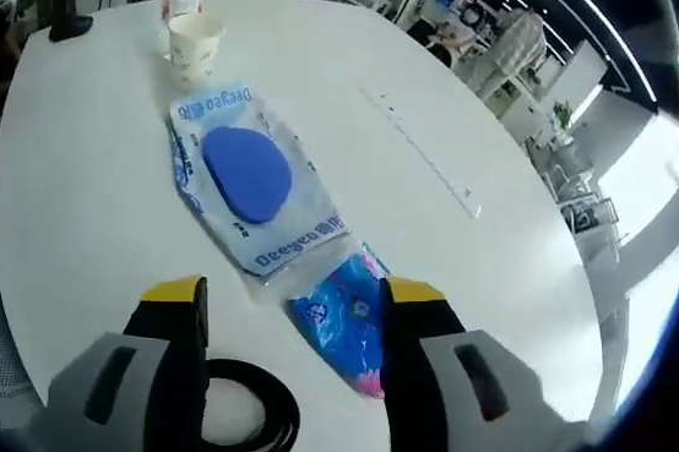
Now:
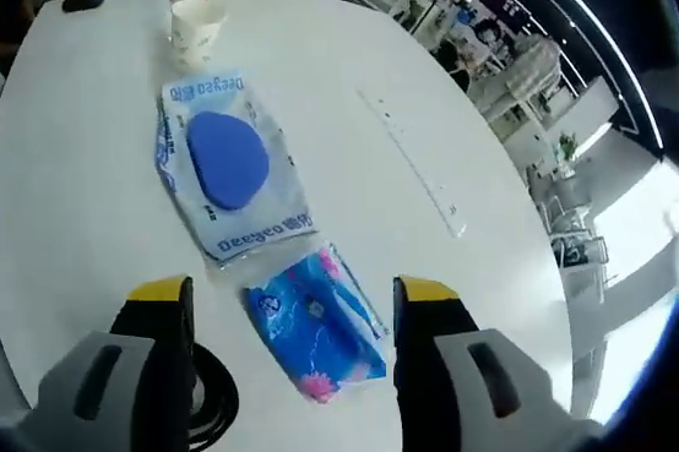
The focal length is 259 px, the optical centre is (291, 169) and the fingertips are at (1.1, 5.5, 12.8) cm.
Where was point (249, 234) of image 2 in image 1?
[285, 245]
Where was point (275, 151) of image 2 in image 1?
[294, 158]
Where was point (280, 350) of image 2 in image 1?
[332, 355]
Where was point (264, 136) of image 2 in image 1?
[281, 145]
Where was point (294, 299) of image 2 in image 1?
[340, 302]
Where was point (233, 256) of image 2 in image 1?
[274, 270]
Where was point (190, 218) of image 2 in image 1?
[222, 238]
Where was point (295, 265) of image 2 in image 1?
[337, 269]
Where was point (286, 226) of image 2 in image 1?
[319, 231]
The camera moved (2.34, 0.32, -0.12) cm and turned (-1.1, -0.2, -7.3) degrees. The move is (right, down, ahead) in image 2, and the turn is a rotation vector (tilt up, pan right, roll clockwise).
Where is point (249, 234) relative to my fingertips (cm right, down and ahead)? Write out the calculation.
Same point in image 1: (285, 245)
Lens distortion: small
Without the rotation = (285, 245) rotated by (1.1, 0.2, 7.3) degrees = (277, 238)
Disparity in x = 277 - 249 = 28 px
Pixels from centre = 277 - 291 = -14 px
Depth = (focal length × move right - pixels from centre × move ahead) / disparity = (259 × 2.34 - (-14) × (-0.12)) / 28 = (606.06 - 1.68) / 28 = 604.38 / 28 = 21.6 cm
Right of the camera ≈ -3.6 cm
Down from the camera ≈ 5.6 cm
Offset = (right, down, depth) - fingertips = (-3.6, 5.6, 21.6) - (1.1, 5.5, 12.8) = (-4.7, 0.1, 8.8) cm
Would the fingertips close on that exact spot? no
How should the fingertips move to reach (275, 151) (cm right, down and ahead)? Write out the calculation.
Same point in image 1: (294, 158)
Lens distortion: small
Without the rotation = (294, 158) rotated by (1.1, 0.2, 7.3) degrees = (297, 154)
Disparity in x = 297 - 275 = 22 px
Pixels from centre = 297 - 291 = 6 px
Depth = (focal length × move right - pixels from centre × move ahead) / disparity = (259 × 2.34 - 6 × (-0.12)) / 22 = (606.06 - (-0.72)) / 22 = 606.78 / 22 = 27.6 cm
Right of the camera = (x - centre x) × depth / focal length = (275 - 291) × 27.6 / 259 = -1.7 cm
Down from the camera = (y - centre y) × depth / focal length = (151 - 169) × 27.6 / 259 = -1.9 cm
Offset = (right, down, depth) - fingertips = (-1.7, -1.9, 27.6) - (1.1, 5.5, 12.8) = (-2.8, -7.4, 14.8) cm
Would the fingertips close on that exact spot? no
